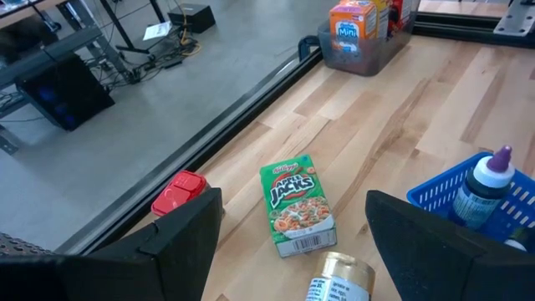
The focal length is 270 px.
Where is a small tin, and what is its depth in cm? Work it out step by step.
Pixel: (343, 281)
Edges: (313, 276), (374, 276)
Apparent size = 374 - 313 = 61 px
Real size ~ 6.0 cm
Depth = focal length * real size / apparent size = 270 * 6.0 / 61 = 26.6 cm
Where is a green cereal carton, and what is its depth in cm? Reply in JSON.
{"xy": [302, 221], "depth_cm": 32.1}
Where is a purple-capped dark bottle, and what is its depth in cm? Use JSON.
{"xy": [483, 191], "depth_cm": 25.5}
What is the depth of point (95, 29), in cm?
259.5
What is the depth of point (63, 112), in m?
2.438
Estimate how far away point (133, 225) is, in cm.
42.0
